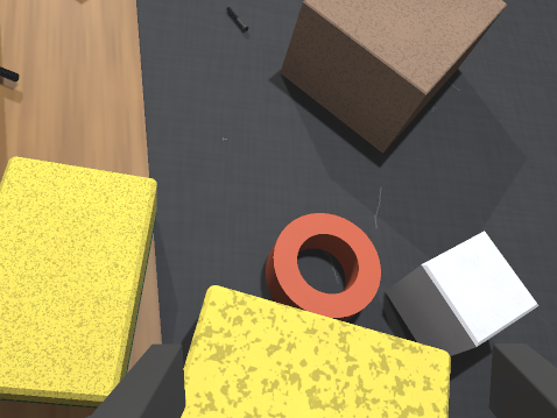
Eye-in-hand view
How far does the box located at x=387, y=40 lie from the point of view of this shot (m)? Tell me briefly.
0.268 metres, roughly.
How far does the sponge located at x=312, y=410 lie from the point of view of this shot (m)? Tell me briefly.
0.183 metres, roughly.
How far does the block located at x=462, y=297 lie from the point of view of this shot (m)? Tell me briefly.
0.219 metres, roughly.
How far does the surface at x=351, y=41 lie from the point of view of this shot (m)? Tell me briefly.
0.265 metres, roughly.
